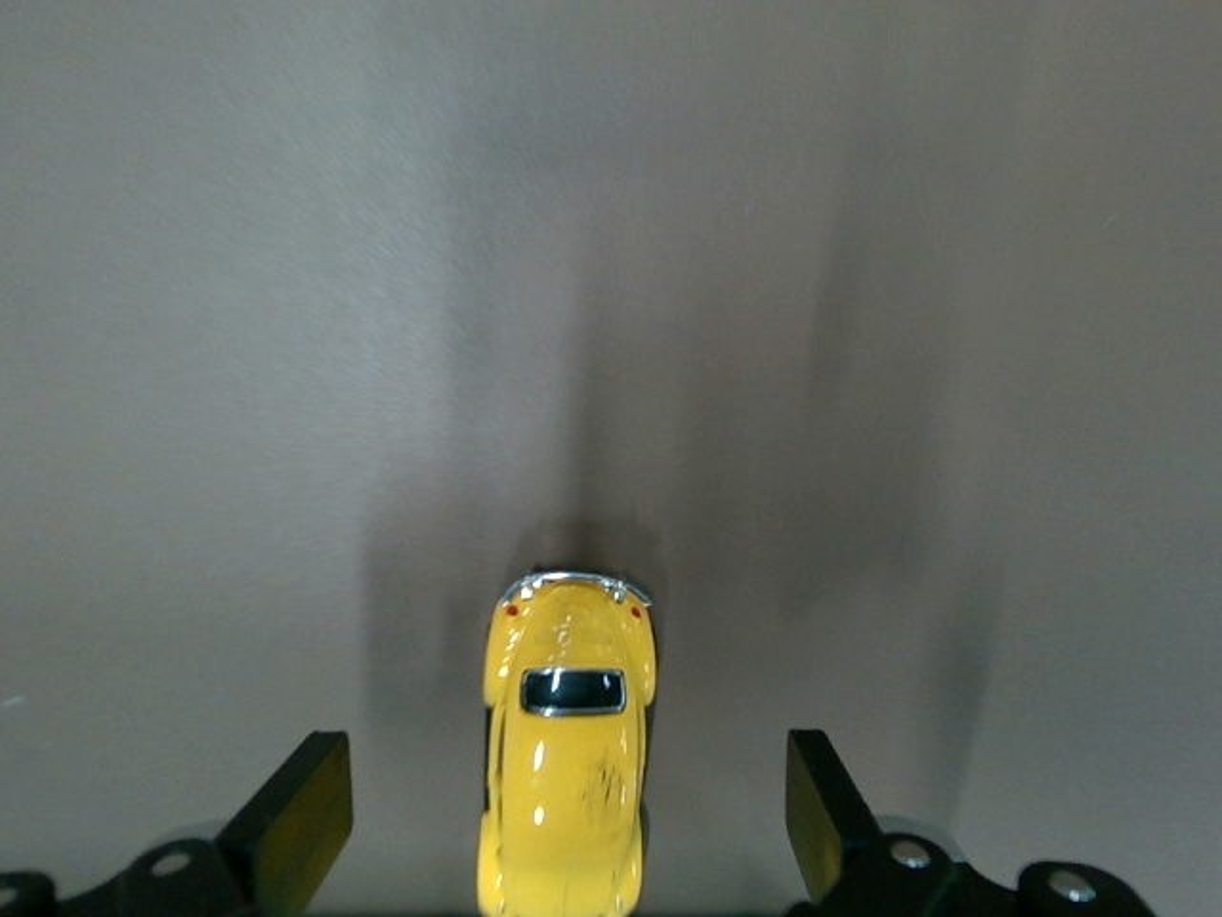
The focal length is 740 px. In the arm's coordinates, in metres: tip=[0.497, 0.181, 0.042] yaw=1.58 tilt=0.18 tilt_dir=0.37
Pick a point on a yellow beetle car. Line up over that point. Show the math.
Yellow beetle car: pixel (569, 663)
Going straight down, the gripper lands at: (570, 721)
Offset right in the image: about 0.000 m
Offset up in the image: about 0.012 m
Image right, in the arm's axes = (cos(yaw), sin(yaw)) = (cos(1.58), sin(1.58)) = (-0.009, 1.000)
Image up, in the arm's axes = (-sin(yaw), cos(yaw)) = (-1.000, -0.009)
Move = offset right * image right + offset up * image up = 0.000 * (-0.009, 1.000) + 0.012 * (-1.000, -0.009) = (-0.012, 0.000) m
New position = tip + move = (0.497, 0.181) + (-0.012, 0.000) = (0.485, 0.181) m
Distance to move = sqrt((-0.012)^2 + 0.000^2) = 0.012 m
Already lined up (within 0.02 m)? 0.012 < 0.02, so yes
